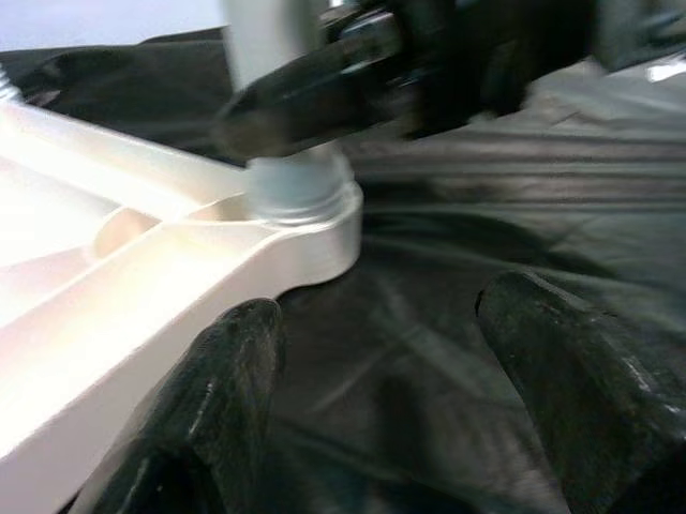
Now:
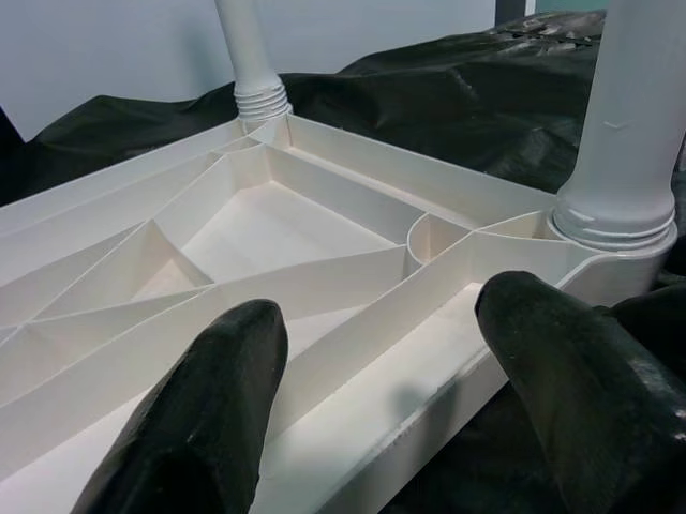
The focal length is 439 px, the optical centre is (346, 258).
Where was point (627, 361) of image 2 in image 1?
on the gripper
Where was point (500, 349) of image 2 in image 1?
on the gripper
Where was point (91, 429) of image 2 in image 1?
out of view
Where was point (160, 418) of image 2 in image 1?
on the gripper
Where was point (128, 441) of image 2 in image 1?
on the gripper
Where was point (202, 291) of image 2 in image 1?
out of view
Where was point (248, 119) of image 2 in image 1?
out of view
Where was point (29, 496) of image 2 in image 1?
out of view
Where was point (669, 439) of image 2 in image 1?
on the gripper
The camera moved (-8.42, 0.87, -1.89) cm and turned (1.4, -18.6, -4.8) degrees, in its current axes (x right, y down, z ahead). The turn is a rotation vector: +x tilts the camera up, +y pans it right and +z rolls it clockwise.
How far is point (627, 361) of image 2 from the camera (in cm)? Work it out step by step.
Same point in image 1: it moves with the camera, so can't triangulate
Estimated depth ≈ 6.3 cm
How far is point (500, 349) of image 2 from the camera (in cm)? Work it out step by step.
Same point in image 1: it moves with the camera, so can't triangulate
Estimated depth ≈ 9.3 cm
